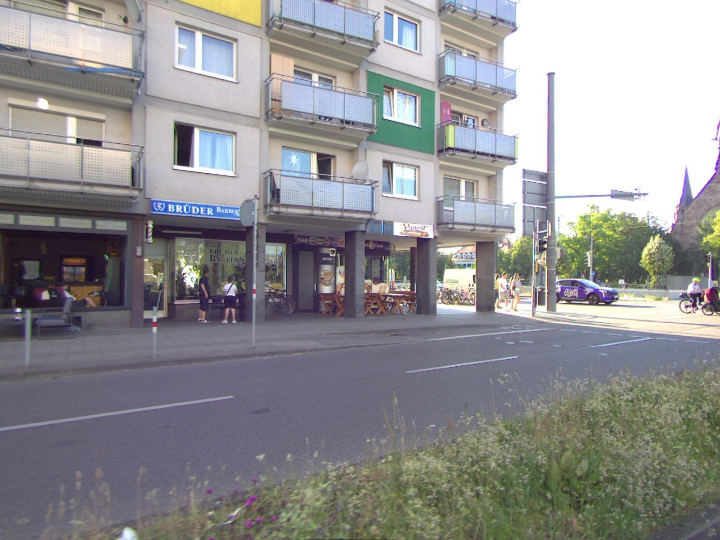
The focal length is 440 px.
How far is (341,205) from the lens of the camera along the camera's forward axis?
47.9ft

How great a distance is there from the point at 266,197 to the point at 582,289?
2291cm

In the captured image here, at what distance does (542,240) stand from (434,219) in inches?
188

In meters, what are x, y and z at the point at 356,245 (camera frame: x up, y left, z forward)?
(0.87, 0.13, 16.28)

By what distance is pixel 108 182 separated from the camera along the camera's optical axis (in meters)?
10.9

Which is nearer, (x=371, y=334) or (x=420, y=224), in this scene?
(x=371, y=334)

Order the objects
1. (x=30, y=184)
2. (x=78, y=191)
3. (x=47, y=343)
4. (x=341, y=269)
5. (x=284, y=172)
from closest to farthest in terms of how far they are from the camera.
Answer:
(x=47, y=343), (x=30, y=184), (x=78, y=191), (x=284, y=172), (x=341, y=269)

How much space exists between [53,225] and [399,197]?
1120cm

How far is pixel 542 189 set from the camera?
23.1 meters

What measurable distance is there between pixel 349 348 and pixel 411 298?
32.4 ft

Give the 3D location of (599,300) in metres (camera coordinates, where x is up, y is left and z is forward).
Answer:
(-1.86, -14.97, 28.07)

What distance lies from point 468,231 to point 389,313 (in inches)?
212

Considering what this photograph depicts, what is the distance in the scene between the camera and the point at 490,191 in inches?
799

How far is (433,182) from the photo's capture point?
59.6 ft

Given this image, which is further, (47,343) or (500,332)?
(500,332)

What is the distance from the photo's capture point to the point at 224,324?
41.2 feet

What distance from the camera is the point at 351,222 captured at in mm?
15929

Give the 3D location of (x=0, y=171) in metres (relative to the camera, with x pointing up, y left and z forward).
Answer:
(2.14, 8.15, 9.86)

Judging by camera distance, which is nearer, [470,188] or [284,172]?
[284,172]

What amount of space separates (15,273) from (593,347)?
20.3 m

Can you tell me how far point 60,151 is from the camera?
34.1 ft

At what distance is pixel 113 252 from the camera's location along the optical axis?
1511cm

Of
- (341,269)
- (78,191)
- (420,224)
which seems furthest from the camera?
(341,269)
